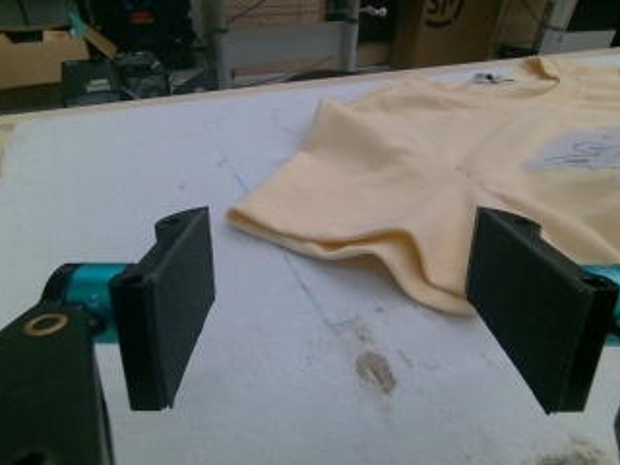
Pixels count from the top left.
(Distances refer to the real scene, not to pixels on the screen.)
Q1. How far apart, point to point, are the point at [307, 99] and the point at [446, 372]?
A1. ~27 cm

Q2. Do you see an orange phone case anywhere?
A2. No

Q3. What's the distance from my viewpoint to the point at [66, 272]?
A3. ~8 cm

